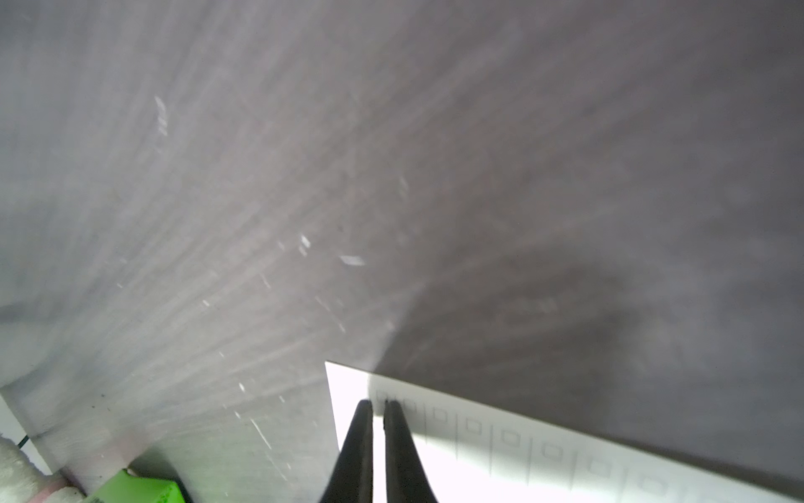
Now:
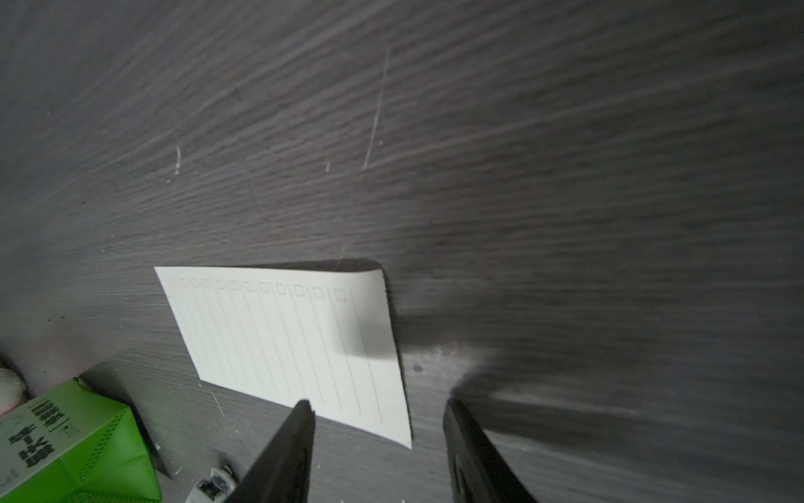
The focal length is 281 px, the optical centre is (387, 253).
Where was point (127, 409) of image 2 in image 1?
[173, 485]
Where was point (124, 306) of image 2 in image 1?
[146, 349]
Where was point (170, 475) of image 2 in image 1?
out of view
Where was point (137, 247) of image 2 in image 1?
[143, 259]
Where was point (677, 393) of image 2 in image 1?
out of view
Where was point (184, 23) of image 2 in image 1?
out of view
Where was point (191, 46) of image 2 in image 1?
out of view
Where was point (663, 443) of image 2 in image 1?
out of view
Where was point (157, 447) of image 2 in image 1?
out of view
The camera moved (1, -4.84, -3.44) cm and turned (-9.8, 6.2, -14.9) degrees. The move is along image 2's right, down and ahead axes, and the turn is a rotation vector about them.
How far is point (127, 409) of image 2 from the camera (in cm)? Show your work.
In image 1: (173, 485)
Lens distortion: small, but non-square pixels can throw off triangulation
Depth by eye ≈ 24.4 cm
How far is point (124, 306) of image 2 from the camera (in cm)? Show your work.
In image 1: (146, 349)
Lens distortion: small
With the camera's turn undone = (146, 349) rotated by (9.8, -6.2, 14.9) degrees = (83, 232)
Parallax in y = 232 - 306 = -74 px
Pixels from centre = 232 - 253 = -21 px
Depth = (focal length · move down - pixels from centre · move ahead) / parallax = (281 · (-4.84) - (-21) · (-3.44)) / (-74) = (-1360.04 - 72.24) / (-74) = -1432.28 / (-74) = 19.4 cm
